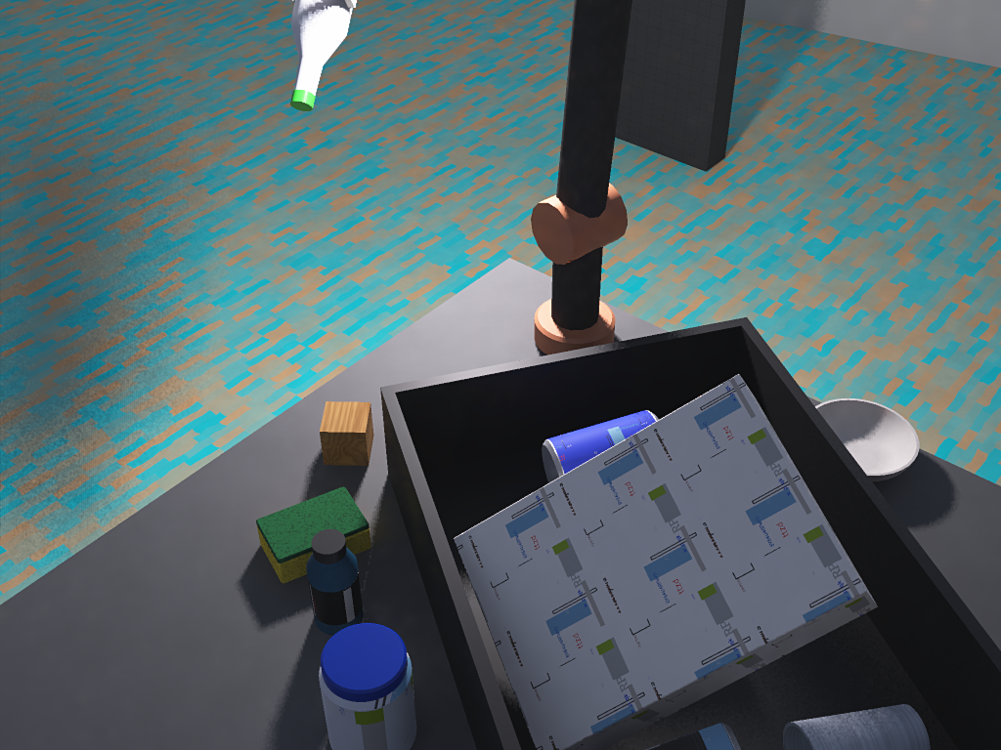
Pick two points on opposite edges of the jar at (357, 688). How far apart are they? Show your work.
Actual span ≈ 7.2 cm
Opposite edges: (322, 691), (412, 684)
Span in the image = √((412 - 322)² + (691 - 684)²) = 90 px
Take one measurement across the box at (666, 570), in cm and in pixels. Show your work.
Actual span ≈ 28.7 cm
Opposite edges: (503, 665), (809, 489)
Span in the image = √((809 - 503)² + (665 - 489)²) = 353 px
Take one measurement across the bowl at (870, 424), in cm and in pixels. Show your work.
Actual span ≈ 10.1 cm
Opposite edges: (850, 398), (904, 470)
Span in the image = √((904 - 850)² + (470 - 398)²) = 90 px
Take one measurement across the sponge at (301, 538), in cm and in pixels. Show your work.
Actual span ≈ 10.0 cm
Opposite edges: (265, 553), (362, 514)
Span in the image = √((362 - 265)² + (553 - 514)²) = 105 px
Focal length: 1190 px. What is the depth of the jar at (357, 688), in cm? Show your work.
Depth = focal length · actual span / span in the image = 1190 · 7.2 / 90 = 95.2 cm
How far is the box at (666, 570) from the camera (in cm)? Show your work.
Depth = focal length · actual span / span in the image = 1190 · 28.7 / 353 = 96.8 cm
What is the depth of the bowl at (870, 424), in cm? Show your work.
Depth = focal length · actual span / span in the image = 1190 · 10.1 / 90 = 133.5 cm
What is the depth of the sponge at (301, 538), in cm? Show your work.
Depth = focal length · actual span / span in the image = 1190 · 10.0 / 105 = 113.3 cm
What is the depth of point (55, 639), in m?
1.100
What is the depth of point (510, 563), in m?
1.017
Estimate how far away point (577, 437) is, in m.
1.120
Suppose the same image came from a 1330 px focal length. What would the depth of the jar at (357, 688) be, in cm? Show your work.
Depth = focal length · actual span / span in the image = 1330 · 7.2 / 90 = 106.4 cm
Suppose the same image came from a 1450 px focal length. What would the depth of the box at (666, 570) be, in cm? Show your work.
Depth = focal length · actual span / span in the image = 1450 · 28.7 / 353 = 117.9 cm
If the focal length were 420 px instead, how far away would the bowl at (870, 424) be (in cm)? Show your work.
Depth = focal length · actual span / span in the image = 420 · 10.1 / 90 = 47.1 cm
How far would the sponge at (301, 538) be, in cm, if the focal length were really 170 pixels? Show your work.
Depth = focal length · actual span / span in the image = 170 · 10.0 / 105 = 16.2 cm
